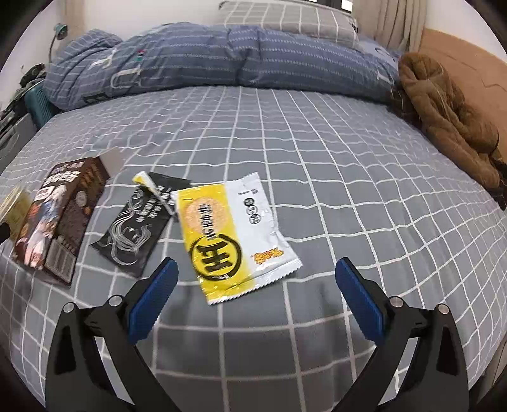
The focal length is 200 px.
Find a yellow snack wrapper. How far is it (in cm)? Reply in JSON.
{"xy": [238, 252], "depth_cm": 15.1}
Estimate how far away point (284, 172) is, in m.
0.237
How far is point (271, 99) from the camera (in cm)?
47.7
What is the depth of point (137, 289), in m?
0.072
